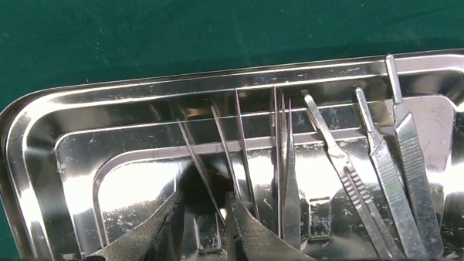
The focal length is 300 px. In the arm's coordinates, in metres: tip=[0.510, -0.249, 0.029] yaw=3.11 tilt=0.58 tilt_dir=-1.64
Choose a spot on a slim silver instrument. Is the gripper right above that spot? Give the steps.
Slim silver instrument: at (197, 162)
Spot straight below the gripper: (205, 190)
Error right in the image ≈ -0.004 m
Error up in the image ≈ 0.015 m
Image right, in the arm's axes = (cos(yaw), sin(yaw)) = (cos(3.11), sin(3.11)) = (-1.000, 0.032)
Image up, in the arm's axes = (-sin(yaw), cos(yaw)) = (-0.032, -1.000)
Move = error right × image right + error up × image up = -0.004 × (-1.000, 0.032) + 0.015 × (-0.032, -1.000) = (0.004, -0.015) m
Goal = tip + move = (0.510, -0.249) + (0.004, -0.015) = (0.514, -0.264) m
Length of the move = √(0.004² + (-0.015)²) = 0.016 m
Lined up (within 0.02 m)? 0.016 < 0.02, so yes
